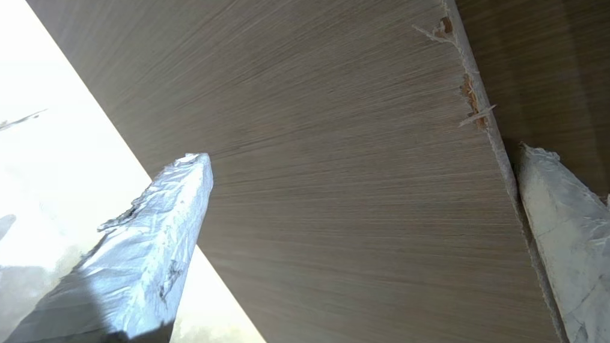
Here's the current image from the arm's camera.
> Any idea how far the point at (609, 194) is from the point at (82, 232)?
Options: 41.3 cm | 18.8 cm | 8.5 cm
41.3 cm
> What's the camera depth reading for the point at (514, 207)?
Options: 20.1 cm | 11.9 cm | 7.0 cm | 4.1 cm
11.9 cm
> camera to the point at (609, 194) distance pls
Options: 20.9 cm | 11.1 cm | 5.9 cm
11.1 cm
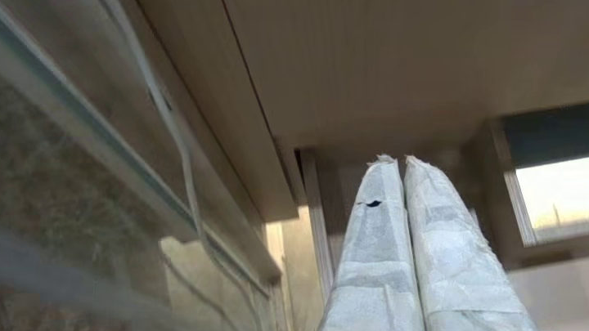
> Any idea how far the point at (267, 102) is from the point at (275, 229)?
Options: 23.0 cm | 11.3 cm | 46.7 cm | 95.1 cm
46.7 cm
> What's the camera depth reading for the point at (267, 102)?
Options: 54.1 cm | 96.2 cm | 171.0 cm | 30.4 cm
54.1 cm
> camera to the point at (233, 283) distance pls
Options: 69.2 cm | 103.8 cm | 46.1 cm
69.2 cm
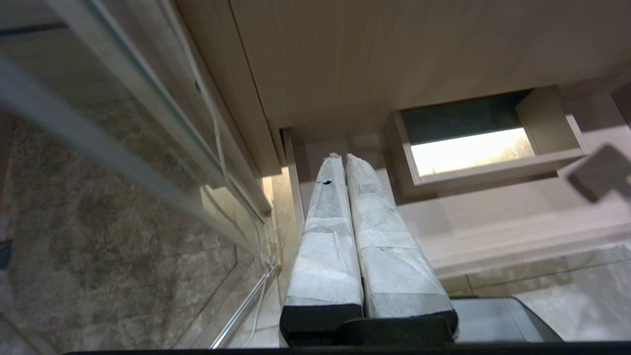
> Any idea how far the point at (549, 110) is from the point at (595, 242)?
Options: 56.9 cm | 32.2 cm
32.2 cm
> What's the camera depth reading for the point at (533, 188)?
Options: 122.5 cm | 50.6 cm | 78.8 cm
78.8 cm
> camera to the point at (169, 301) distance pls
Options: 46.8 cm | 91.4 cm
91.4 cm
